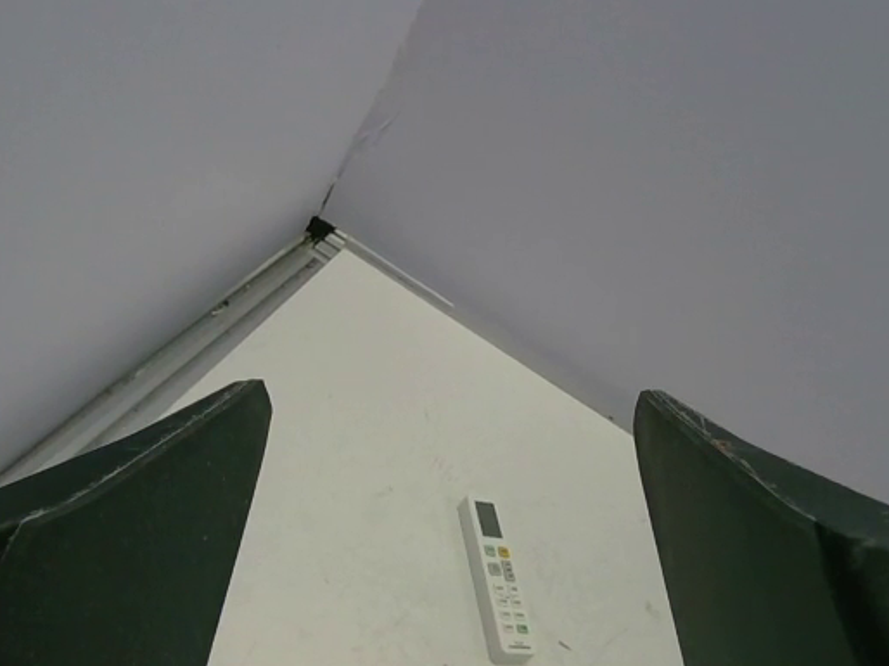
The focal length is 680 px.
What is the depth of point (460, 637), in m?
0.54
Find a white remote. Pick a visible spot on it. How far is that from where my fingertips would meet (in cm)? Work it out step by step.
Where the fingertips would meet: pixel (449, 402), depth ≈ 14.9 cm
White remote: pixel (507, 628), depth ≈ 54.2 cm
Ahead = object depth - fingertip depth = 54.2 - 14.9 = 39.3 cm
Right of the fingertips ≈ 3.3 cm
Down from the fingertips ≈ 22.7 cm
Distance = √(ahead² + right² + down²) = √(39.3² + 3.3² + 22.7²) = 45.5 cm
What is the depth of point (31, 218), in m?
0.39
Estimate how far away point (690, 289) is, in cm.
79.5
